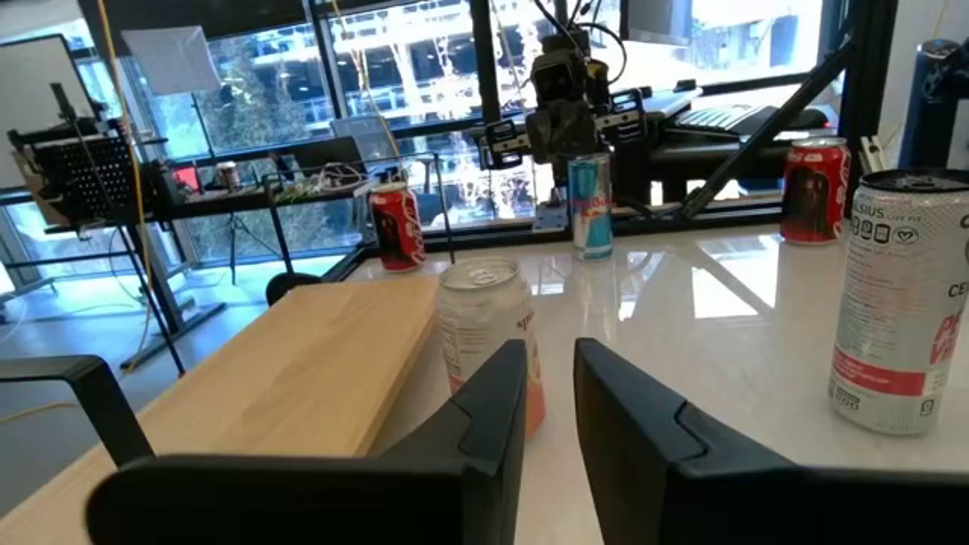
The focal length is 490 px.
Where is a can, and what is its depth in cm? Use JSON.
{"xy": [906, 270], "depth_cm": 26.2}
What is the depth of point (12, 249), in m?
3.43
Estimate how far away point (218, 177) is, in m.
2.49
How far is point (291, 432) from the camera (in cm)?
31.1
